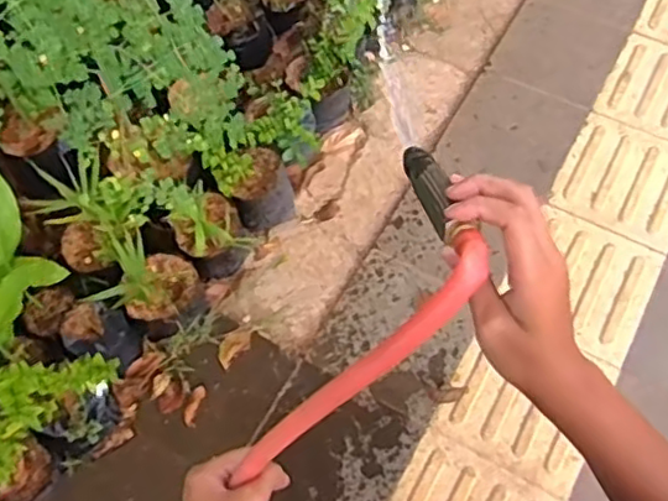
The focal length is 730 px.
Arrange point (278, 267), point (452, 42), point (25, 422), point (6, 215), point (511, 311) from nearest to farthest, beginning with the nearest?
point (511, 311) < point (25, 422) < point (6, 215) < point (278, 267) < point (452, 42)

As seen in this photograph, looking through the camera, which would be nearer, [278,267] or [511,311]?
[511,311]

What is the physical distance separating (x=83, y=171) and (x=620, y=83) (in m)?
1.24

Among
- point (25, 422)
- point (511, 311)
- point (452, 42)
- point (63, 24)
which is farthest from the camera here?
point (452, 42)

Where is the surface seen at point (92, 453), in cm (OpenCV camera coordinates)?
(-47.3, 39.6, 147.7)

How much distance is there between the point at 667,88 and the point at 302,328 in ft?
3.42

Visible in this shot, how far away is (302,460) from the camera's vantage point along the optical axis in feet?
4.70

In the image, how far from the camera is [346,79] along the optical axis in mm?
1717

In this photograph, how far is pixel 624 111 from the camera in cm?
170.2

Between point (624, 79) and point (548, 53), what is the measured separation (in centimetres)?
19.3

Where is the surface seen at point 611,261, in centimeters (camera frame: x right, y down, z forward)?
(60.3, 2.4, 156.4)

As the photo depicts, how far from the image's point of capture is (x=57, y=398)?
1.40 meters

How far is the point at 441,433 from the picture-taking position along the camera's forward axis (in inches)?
56.44

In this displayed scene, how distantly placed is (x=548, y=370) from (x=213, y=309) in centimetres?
122.7

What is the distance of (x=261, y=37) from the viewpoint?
72.30 inches

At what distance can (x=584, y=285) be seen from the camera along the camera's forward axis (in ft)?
5.06

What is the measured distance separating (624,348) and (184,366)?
2.959 ft

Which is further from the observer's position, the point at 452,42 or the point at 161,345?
the point at 452,42

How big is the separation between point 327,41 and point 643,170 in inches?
31.05

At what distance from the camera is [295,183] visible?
172.2 centimetres

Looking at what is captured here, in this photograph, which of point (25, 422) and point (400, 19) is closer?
point (25, 422)

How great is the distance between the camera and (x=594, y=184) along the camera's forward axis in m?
1.64

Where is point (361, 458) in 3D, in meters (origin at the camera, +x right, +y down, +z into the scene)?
(0.055, 0.402, 1.439)
